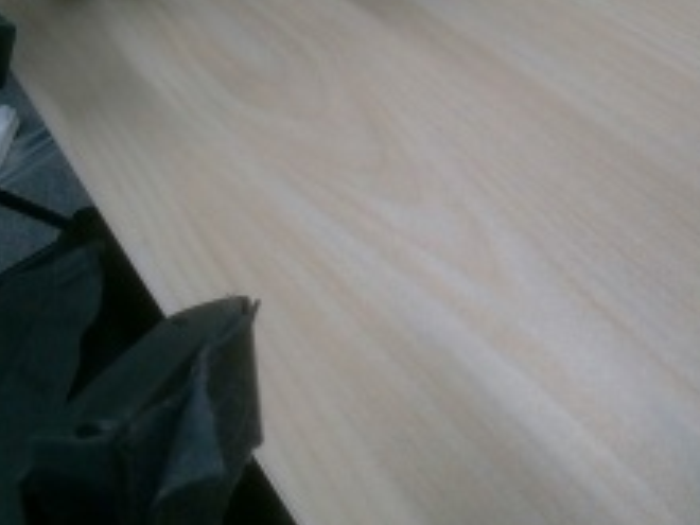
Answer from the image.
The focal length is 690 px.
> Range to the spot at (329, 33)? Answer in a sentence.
It's about 8.6 in away.
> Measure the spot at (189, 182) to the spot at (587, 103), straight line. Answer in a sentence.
It comes to 4.2 in.
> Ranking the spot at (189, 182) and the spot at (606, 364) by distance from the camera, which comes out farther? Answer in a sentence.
That's the spot at (189, 182).
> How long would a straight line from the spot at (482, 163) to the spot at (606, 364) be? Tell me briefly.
Roughly 2.4 in in a straight line.
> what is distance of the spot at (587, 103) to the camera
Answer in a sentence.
It's 6.7 in away.
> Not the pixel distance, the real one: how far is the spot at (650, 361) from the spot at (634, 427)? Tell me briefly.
Close to 0.6 in.
